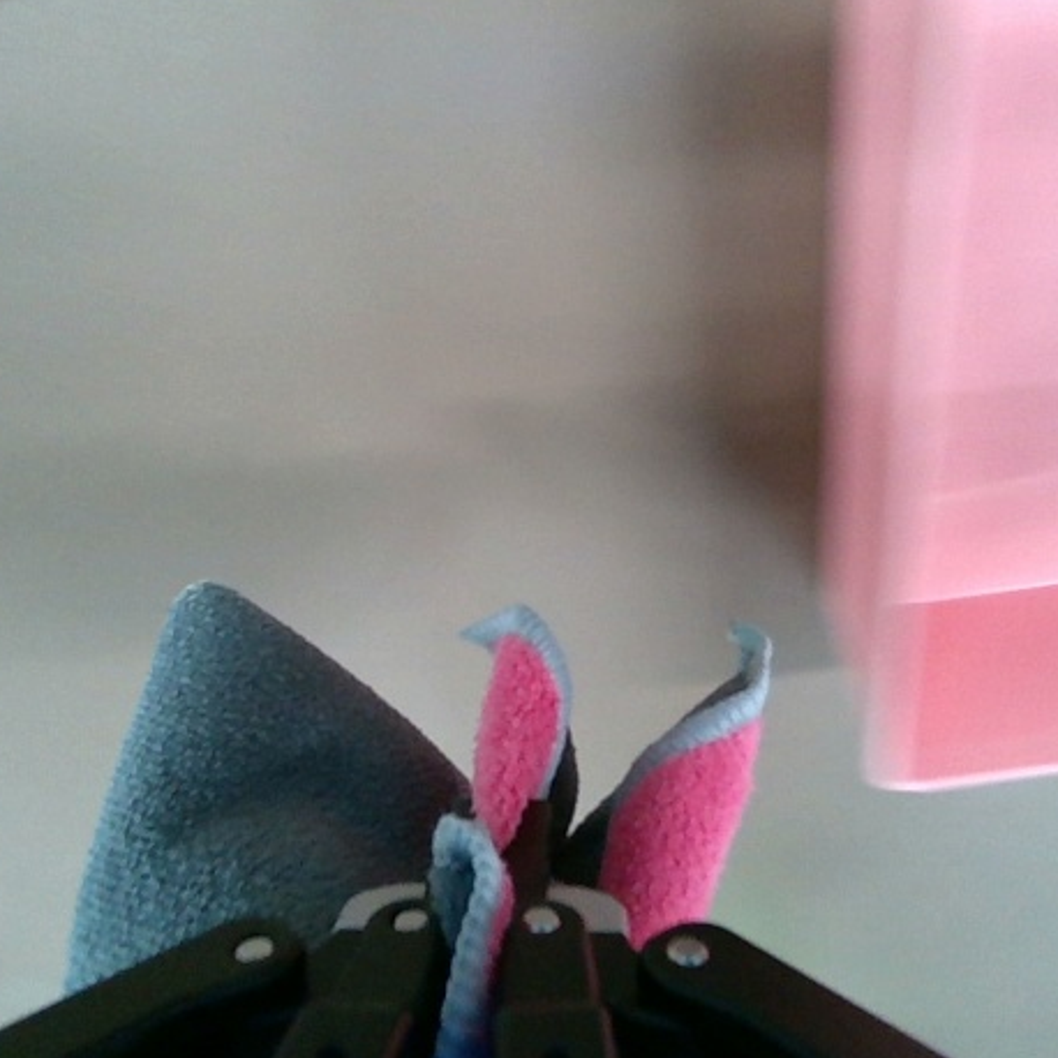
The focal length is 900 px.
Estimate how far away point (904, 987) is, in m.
0.62
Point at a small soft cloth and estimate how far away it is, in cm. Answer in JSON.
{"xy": [276, 791], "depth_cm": 16.4}
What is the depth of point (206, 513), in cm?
38.6
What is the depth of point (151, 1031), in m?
0.10
